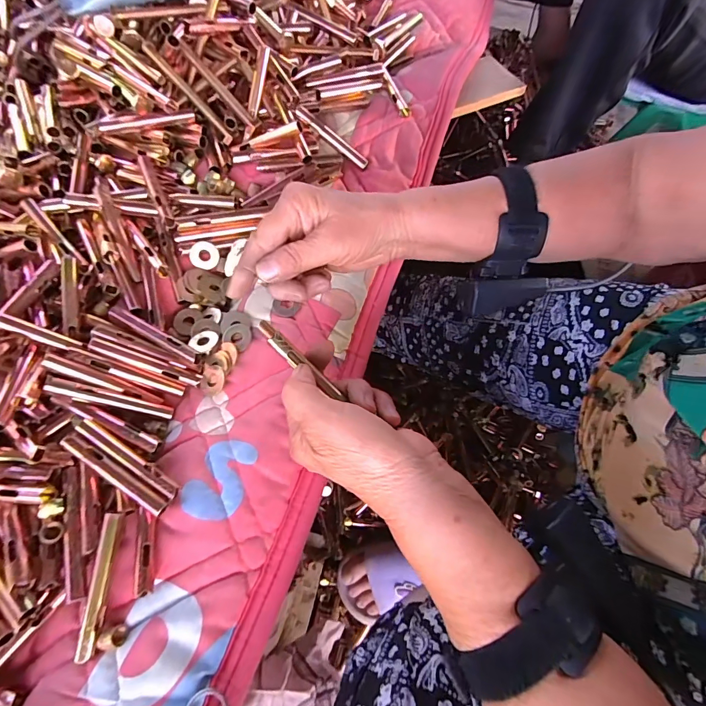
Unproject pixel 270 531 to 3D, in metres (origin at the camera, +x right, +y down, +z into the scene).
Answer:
(-0.058, 0.127, 0.281)

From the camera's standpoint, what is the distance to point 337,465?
0.218 metres

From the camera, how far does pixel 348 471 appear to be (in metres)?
0.216

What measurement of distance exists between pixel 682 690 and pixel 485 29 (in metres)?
0.679

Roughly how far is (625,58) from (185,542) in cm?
74.2

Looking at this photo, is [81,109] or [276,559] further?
[81,109]

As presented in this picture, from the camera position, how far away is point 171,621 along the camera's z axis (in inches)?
9.83

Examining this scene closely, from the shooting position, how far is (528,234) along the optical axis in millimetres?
284

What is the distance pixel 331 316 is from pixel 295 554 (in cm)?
18.6

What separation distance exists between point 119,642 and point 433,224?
33.7 cm

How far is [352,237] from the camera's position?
0.843 ft

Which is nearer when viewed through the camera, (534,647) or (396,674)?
(534,647)

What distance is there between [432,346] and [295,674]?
394mm

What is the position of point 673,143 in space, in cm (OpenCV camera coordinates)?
(21.0, -13.7, 25.7)

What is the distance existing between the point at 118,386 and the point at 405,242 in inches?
9.49

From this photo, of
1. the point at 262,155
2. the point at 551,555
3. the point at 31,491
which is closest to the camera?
the point at 551,555

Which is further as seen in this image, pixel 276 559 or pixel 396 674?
pixel 276 559

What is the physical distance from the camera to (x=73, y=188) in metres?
0.381

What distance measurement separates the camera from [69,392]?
0.936ft

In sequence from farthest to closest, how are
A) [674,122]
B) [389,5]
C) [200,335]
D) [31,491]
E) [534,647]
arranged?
[674,122] → [389,5] → [200,335] → [31,491] → [534,647]

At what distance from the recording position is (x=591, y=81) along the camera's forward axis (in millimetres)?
545

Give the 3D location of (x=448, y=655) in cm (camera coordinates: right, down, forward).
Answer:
(4.9, 15.2, 19.8)

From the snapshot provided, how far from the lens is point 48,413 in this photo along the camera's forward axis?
11.46 inches
